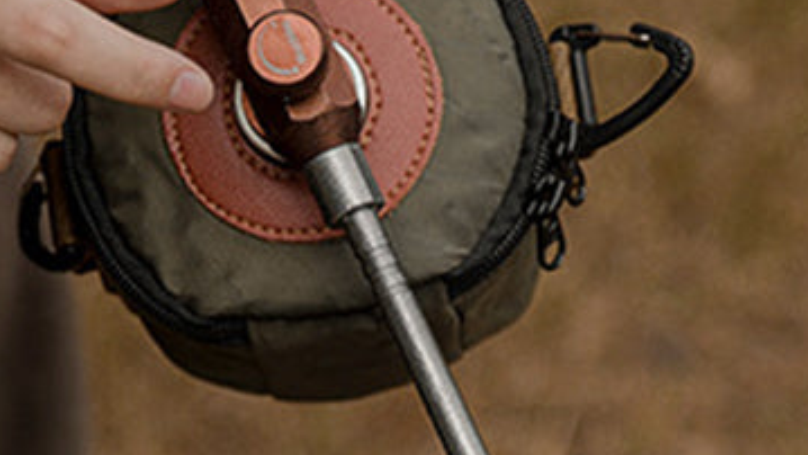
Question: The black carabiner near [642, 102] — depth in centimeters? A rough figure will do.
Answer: approximately 88 cm

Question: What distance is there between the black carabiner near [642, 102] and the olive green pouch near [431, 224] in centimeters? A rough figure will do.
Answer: approximately 7 cm

